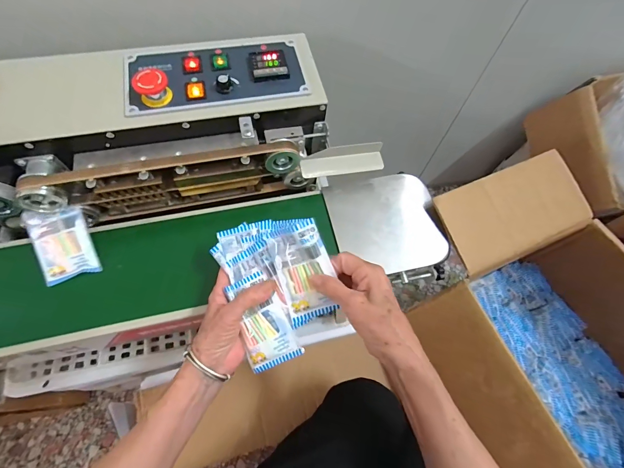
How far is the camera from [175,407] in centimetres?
33.1

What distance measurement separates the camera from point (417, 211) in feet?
1.617

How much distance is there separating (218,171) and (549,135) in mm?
716

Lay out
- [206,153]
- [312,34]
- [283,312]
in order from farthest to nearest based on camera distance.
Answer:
[312,34]
[206,153]
[283,312]

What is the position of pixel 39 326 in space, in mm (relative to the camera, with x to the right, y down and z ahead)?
(-433, 148, 515)

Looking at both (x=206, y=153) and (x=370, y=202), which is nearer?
(x=206, y=153)

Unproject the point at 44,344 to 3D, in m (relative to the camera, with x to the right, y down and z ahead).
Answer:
(-0.324, 0.134, 0.393)

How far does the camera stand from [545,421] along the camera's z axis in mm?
397

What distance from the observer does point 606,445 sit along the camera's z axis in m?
0.545

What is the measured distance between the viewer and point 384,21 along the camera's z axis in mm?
703

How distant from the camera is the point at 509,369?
0.418 metres

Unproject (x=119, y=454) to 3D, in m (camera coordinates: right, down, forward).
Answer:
(-0.182, 0.209, 0.306)

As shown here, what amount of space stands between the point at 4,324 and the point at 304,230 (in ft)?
1.588

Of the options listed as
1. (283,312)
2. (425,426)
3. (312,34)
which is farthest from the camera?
(312,34)

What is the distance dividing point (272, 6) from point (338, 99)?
0.232m

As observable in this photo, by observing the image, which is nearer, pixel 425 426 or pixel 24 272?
pixel 425 426

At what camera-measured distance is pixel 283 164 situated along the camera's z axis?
44.8cm

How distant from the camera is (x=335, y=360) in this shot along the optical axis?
0.543 metres

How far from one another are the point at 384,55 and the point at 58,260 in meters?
0.723

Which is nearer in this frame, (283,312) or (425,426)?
(425,426)

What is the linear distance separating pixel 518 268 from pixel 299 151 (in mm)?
523

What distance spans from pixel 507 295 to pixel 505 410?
0.299 m

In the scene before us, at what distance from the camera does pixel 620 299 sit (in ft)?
1.766
